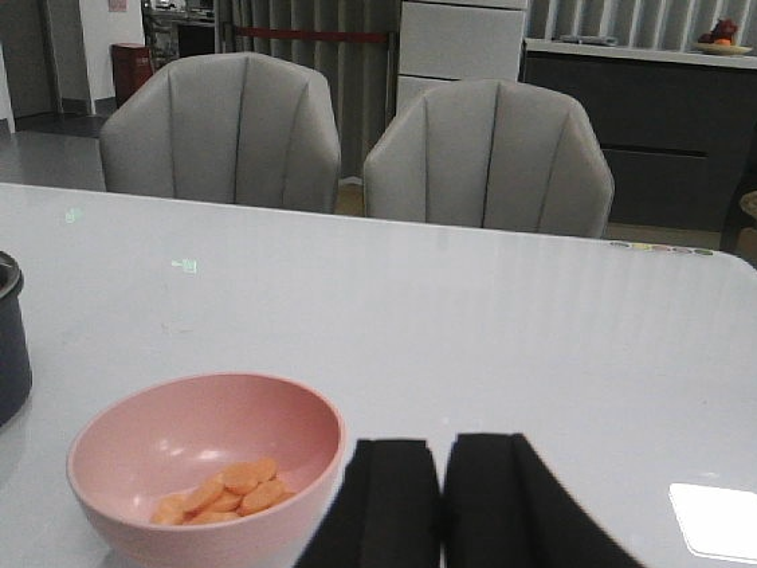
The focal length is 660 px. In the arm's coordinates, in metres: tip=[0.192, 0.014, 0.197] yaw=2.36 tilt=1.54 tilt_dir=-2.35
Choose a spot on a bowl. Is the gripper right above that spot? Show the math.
Bowl: pixel (153, 446)
Going straight down, the gripper lands at: (442, 488)
Offset right in the picture: about -0.149 m
Offset up in the picture: about 0.206 m
Picture right, in the arm's axes = (cos(yaw), sin(yaw)) = (cos(2.36), sin(2.36)) = (-0.710, 0.704)
Picture up, in the arm's axes = (-sin(yaw), cos(yaw)) = (-0.704, -0.710)
Move = offset right * picture right + offset up * picture up = -0.149 * (-0.710, 0.704) + 0.206 * (-0.704, -0.710) = (-0.039, -0.251) m
Target = tip + move = (0.192, 0.014) + (-0.039, -0.251) = (0.153, -0.237) m
Length of the move = sqrt((-0.039)^2 + (-0.251)^2) = 0.254 m
Lined up (within 0.02 m)? 0.254 >= 0.02, so no
